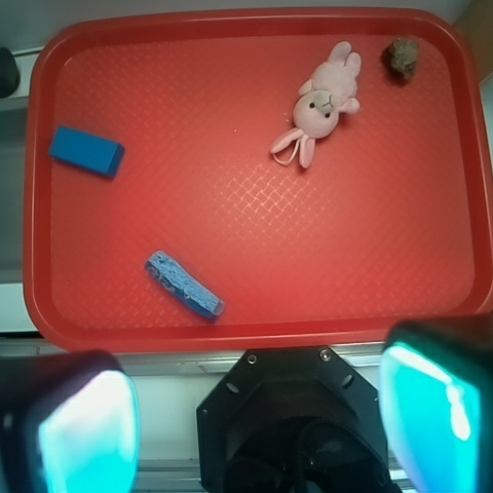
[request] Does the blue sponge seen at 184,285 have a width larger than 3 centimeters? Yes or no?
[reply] No.
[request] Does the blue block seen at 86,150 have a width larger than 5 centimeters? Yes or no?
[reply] No.
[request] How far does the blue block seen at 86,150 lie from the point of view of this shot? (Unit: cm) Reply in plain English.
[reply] The blue block seen at 86,150 is at a depth of 28.0 centimeters.
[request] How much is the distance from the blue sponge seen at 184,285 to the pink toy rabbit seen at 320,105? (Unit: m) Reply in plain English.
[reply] The estimated distance from the pink toy rabbit seen at 320,105 to the blue sponge seen at 184,285 is 0.177 meters.
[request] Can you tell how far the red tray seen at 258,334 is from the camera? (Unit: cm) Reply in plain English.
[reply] The depth of the red tray seen at 258,334 is 27.6 centimeters.
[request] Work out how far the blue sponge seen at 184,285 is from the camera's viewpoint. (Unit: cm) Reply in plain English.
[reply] The blue sponge seen at 184,285 appears at a camera distance of 26.2 centimeters.
